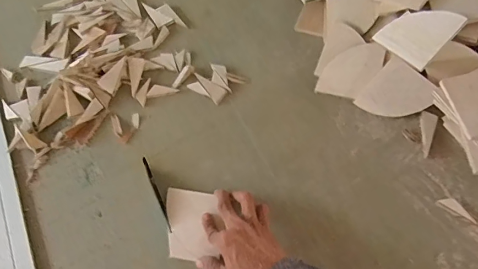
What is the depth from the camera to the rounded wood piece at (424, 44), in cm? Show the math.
Opposite edges: (455, 13), (407, 62)
True size across the view ≈ 10.9 cm
Apparent size = sqrt((455 - 407)^2 + (62 - 13)^2) = 69 px
Focal length ≈ 420 px
Distance from the camera = focal length * true size / apparent size = 420 * 10.9 / 69 = 66.3 cm
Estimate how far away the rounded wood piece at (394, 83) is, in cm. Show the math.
Opposite edges: (383, 67), (432, 105)
True size across the view ≈ 10.0 cm
Apparent size = sqrt((432 - 383)^2 + (105 - 67)^2) = 62 px
Distance from the camera = focal length * true size / apparent size = 420 * 10.0 / 62 = 67.7 cm
